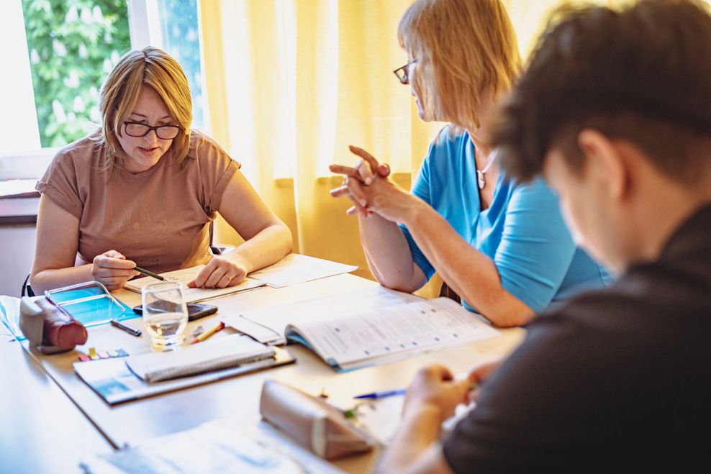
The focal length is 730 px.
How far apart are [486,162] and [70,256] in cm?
119

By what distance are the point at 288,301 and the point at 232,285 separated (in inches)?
8.3

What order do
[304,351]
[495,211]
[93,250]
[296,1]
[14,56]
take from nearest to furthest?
[304,351], [495,211], [93,250], [296,1], [14,56]

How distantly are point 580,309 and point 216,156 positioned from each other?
1.79 m

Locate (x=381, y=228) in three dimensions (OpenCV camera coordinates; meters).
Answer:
(0.06, -0.02, 1.75)

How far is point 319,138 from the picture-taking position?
2.86 m

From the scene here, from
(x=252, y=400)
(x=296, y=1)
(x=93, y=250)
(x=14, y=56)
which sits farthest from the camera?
(x=14, y=56)

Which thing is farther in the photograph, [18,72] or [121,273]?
[18,72]

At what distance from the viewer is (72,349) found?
136 centimetres

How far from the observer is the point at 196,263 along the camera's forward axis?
2.18 meters

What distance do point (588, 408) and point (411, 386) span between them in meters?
0.37

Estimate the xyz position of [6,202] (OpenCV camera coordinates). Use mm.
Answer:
(-1360, -135, 2832)

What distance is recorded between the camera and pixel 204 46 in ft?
9.21

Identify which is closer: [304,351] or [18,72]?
[304,351]

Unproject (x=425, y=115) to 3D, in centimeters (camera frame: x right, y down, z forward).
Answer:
(16, -28, 168)

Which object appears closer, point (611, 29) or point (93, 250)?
point (611, 29)

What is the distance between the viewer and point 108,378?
119cm

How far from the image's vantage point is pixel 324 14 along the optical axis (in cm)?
276

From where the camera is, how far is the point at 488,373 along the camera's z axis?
0.93 metres

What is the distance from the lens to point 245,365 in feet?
3.99

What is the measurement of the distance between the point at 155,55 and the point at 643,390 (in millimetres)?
1866

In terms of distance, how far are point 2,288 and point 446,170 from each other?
2.08 m

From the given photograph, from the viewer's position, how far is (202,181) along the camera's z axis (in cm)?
220
